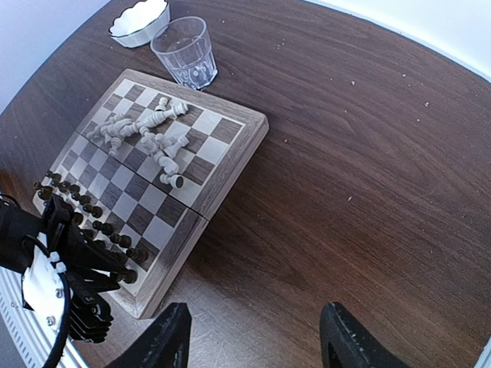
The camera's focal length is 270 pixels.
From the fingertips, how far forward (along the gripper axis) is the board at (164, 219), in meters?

The board at (164, 219): 0.189 meters.

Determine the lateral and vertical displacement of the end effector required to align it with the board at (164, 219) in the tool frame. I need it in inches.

Aligning the claw with the board at (164, 219) in gripper coordinates takes 3.9 inches left and 3.2 inches down.

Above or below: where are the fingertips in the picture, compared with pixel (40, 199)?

In the picture, the fingertips are below pixel (40, 199).

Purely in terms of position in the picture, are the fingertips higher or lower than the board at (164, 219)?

The fingertips are lower in the picture.

